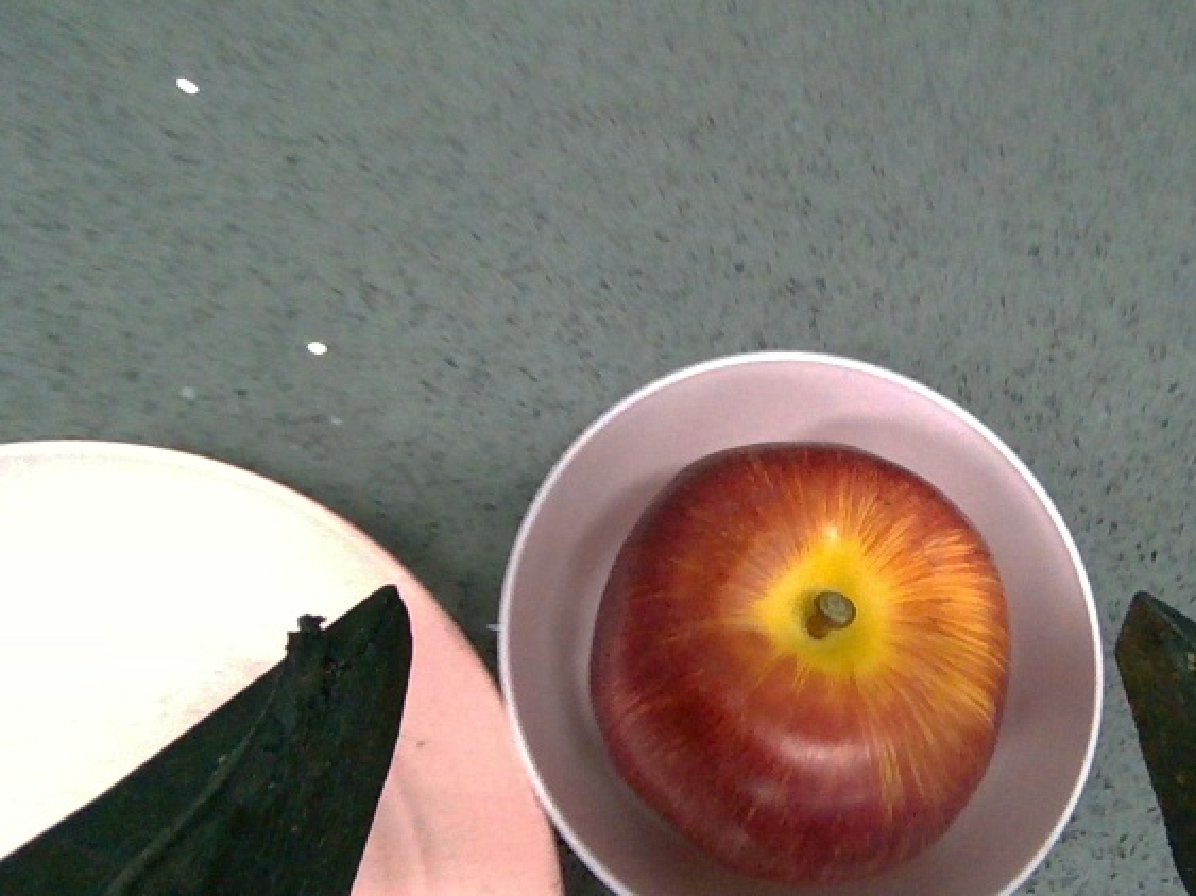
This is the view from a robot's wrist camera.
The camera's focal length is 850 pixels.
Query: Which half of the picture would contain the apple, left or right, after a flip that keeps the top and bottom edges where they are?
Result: Left
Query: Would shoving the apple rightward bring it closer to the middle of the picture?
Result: No
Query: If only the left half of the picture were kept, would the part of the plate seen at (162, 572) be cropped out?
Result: No
